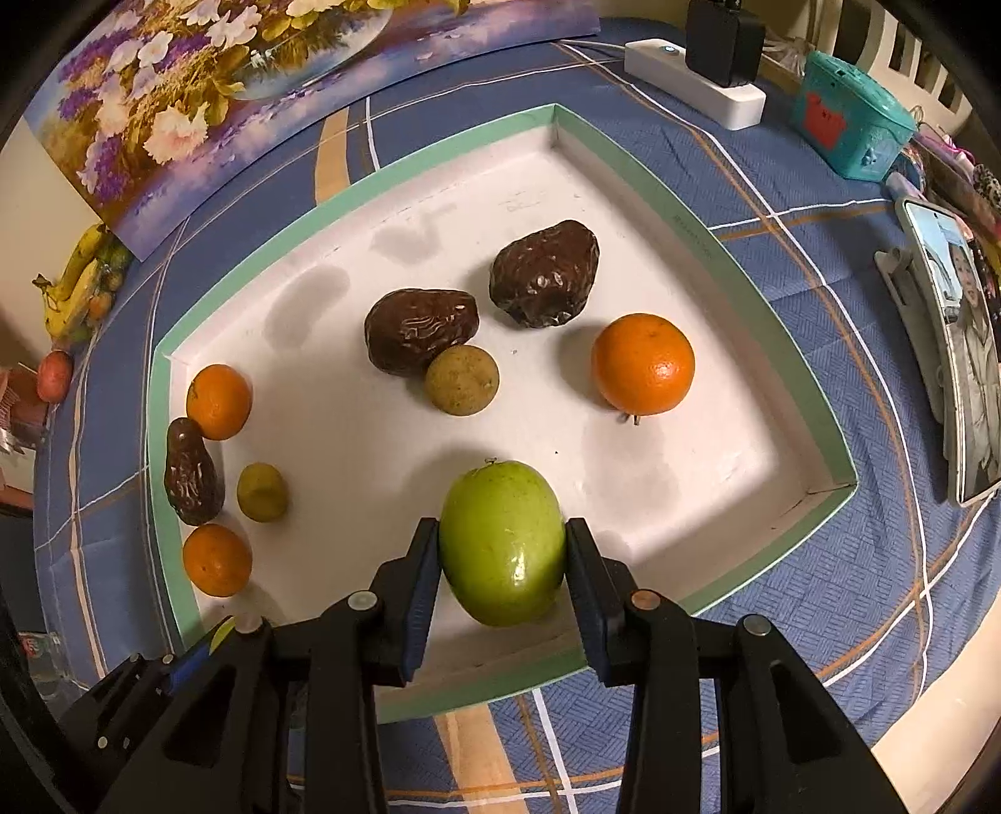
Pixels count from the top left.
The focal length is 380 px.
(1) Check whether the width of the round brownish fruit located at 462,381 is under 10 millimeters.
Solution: No
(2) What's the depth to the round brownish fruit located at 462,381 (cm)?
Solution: 12.7 centimeters.
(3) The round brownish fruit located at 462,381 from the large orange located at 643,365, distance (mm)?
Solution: Best guess: 59 millimeters.
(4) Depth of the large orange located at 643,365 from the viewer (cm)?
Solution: Approximately 11.0 centimeters.
